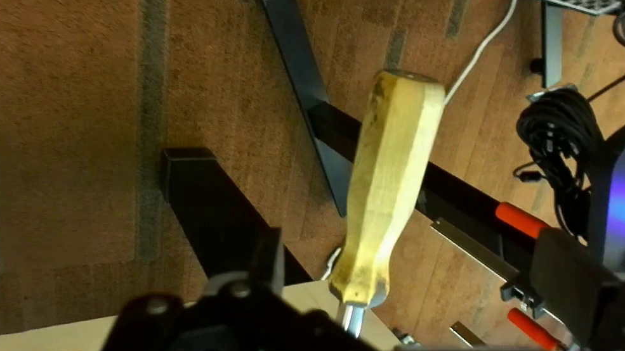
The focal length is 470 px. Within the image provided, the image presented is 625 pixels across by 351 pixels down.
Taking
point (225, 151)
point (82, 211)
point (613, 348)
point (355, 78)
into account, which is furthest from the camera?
point (355, 78)

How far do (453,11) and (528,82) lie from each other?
439 millimetres

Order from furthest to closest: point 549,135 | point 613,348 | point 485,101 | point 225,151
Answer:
point 485,101
point 225,151
point 549,135
point 613,348

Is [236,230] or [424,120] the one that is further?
[236,230]

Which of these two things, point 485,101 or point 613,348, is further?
point 485,101

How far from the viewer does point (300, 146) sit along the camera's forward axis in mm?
1216

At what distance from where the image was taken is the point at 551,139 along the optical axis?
1.769ft

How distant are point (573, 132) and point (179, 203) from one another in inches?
27.36

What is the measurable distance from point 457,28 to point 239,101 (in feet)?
2.15

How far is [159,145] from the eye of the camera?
40.90 inches

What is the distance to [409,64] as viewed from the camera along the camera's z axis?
1273mm

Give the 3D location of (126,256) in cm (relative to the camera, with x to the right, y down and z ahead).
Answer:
(-44.3, 19.5, 111.2)

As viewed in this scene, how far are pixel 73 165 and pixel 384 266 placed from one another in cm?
90.5

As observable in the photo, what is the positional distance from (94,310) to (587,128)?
1107mm

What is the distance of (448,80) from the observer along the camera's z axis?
4.483ft

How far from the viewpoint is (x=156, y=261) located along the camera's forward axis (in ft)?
3.79

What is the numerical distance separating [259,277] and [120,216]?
103.5 centimetres

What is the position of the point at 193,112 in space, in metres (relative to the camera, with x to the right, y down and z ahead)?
(-0.265, -0.140, 1.045)

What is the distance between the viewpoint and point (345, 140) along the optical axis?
3.217ft

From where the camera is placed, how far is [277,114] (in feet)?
3.76

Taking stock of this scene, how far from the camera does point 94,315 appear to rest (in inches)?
44.79

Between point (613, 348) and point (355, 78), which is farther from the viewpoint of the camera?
point (355, 78)

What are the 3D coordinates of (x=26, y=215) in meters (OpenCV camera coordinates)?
(-0.591, 0.084, 0.970)
